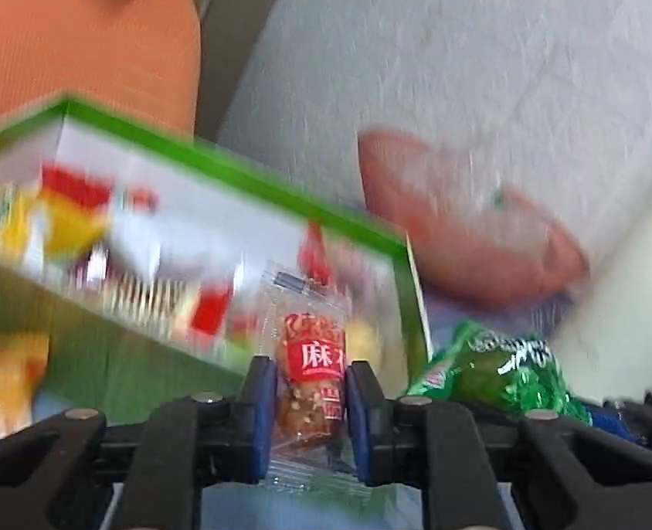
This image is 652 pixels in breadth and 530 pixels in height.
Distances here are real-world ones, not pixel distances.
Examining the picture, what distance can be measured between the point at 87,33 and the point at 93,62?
1.43 inches

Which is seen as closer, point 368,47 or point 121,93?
point 121,93

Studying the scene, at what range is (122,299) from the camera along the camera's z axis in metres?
0.261

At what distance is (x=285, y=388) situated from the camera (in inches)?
5.73

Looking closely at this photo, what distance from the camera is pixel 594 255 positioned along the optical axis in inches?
22.73

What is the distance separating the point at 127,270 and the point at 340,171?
63.9cm

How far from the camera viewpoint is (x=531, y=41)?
633 mm

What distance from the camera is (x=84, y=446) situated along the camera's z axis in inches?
3.27

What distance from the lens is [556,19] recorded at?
606 mm

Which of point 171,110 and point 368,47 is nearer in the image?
point 171,110

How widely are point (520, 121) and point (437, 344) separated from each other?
1.125 feet

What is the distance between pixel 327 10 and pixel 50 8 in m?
0.506

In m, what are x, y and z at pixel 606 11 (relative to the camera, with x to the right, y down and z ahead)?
(0.322, -0.285, 0.556)

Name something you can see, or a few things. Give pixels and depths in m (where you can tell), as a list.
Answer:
- red bowl [459,224]
- small red snack packet [314,380]: 0.146 m
- green box [111,351]: 0.220 m

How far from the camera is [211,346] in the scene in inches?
8.57

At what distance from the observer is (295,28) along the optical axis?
980mm

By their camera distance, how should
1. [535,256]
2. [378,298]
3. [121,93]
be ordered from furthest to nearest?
1. [121,93]
2. [535,256]
3. [378,298]

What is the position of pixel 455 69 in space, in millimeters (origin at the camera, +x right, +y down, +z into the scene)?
(173, -259, 721)
